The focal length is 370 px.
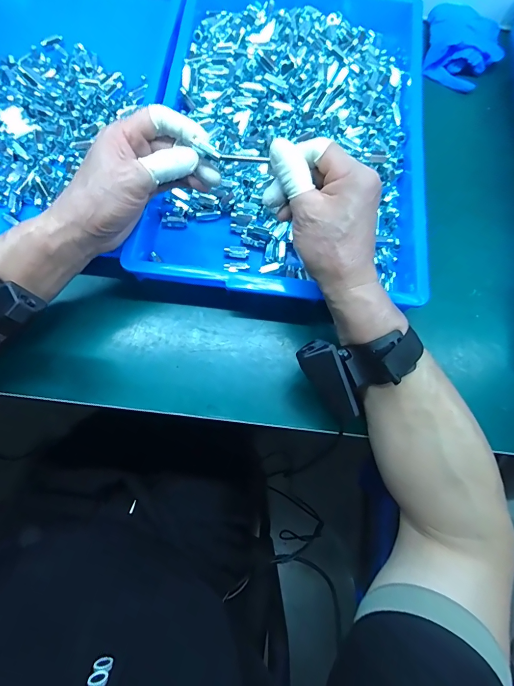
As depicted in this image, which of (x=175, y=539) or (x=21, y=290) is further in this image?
(x=175, y=539)

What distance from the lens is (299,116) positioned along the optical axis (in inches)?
14.85

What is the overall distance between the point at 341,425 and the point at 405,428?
0.062 meters

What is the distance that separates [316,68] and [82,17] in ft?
1.329

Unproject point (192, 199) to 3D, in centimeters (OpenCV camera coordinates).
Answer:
(-7.0, -15.5, 39.1)

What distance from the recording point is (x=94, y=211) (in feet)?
0.915

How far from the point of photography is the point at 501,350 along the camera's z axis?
37.5 centimetres

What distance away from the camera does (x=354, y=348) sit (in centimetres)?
30.0

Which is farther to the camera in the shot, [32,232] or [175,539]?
[175,539]

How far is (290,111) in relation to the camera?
37.7cm

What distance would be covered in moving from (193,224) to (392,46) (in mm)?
367

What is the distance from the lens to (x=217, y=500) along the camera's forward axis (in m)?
0.485

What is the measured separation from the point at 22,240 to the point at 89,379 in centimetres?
14.0

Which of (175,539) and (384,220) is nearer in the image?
(384,220)

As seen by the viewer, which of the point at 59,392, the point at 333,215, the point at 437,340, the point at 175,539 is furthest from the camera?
the point at 175,539

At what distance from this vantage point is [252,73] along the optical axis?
38.1cm

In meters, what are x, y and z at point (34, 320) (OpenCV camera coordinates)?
(-0.219, -0.022, 0.359)

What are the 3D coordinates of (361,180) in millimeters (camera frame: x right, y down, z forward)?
(76, -118, 265)

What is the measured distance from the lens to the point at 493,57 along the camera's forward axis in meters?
0.458

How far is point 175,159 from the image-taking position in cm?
28.6

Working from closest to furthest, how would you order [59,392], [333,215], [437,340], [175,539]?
[333,215] < [59,392] < [437,340] < [175,539]

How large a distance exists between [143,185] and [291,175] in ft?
0.375

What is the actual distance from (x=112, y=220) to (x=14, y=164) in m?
0.210
